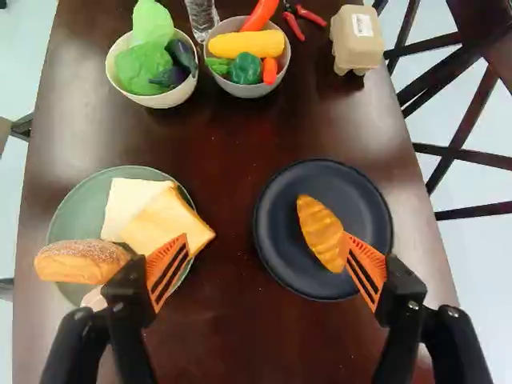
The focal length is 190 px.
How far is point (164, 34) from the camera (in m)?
0.328
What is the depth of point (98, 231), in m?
0.340
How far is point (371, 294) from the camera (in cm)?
12.7
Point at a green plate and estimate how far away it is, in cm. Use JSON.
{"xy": [78, 216], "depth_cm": 33.9}
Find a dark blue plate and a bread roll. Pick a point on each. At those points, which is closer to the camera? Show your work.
Dark blue plate: pixel (344, 190), depth ≈ 37.7 cm
Bread roll: pixel (86, 262), depth ≈ 27.6 cm
Compare the depths: 27.6 < 37.7
Closer to the camera: bread roll
